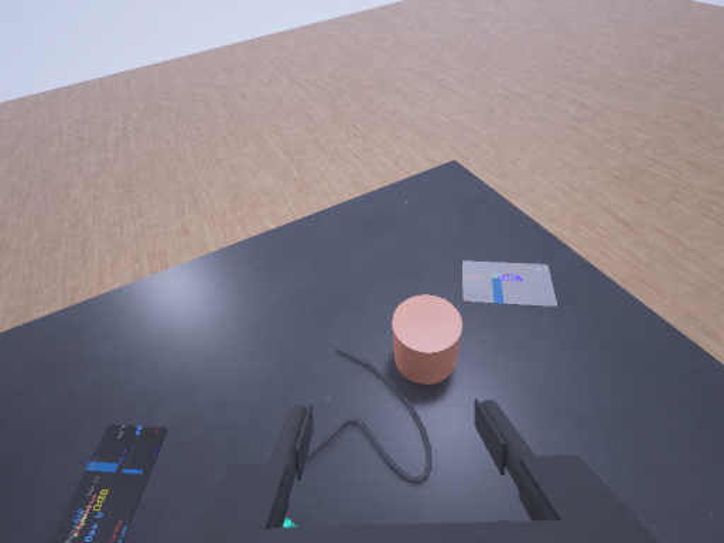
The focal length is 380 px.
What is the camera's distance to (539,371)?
1.031 feet

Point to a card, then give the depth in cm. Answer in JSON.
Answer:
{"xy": [508, 283], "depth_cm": 37.7}

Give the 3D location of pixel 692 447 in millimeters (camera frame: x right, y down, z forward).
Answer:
(233, 124, 266)

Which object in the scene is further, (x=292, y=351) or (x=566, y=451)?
(x=292, y=351)

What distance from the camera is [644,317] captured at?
33.8 cm

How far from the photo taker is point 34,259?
1.91 m

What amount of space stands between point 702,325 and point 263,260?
1.59 meters

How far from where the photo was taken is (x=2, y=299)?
173.9 centimetres

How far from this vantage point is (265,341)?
1.179ft

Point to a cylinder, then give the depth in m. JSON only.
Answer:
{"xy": [426, 338], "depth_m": 0.284}

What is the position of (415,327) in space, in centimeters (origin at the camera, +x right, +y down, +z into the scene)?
(4.1, 4.3, 29.2)

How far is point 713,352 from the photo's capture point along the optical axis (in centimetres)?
125.1

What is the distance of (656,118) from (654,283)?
1375 millimetres

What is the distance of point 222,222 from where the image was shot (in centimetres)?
196.0

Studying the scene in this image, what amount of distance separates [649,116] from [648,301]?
148.6 centimetres

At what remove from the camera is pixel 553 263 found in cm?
38.9

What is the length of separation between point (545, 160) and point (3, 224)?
10.023 feet

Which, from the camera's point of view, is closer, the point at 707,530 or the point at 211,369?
the point at 707,530

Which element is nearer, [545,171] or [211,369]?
[211,369]
